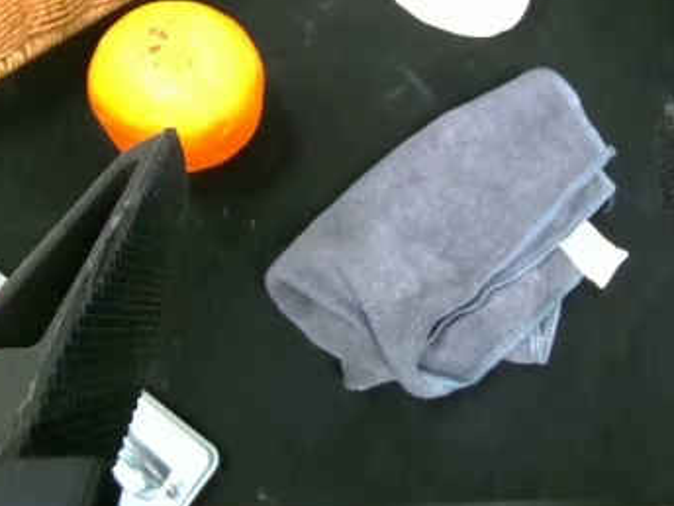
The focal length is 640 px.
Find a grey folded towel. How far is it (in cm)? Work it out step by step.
Location: (451, 253)
Edges: (388, 155), (552, 346)
Size in pixels = sqrt((552 - 388)**2 + (346 - 155)**2) = 252 px
Physical size ~ 11.9 cm
Depth = focal length * physical size / size in pixels = 640 * 11.9 / 252 = 30.2 cm
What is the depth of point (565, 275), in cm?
30.4
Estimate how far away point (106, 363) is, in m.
0.086
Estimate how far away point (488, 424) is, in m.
0.288
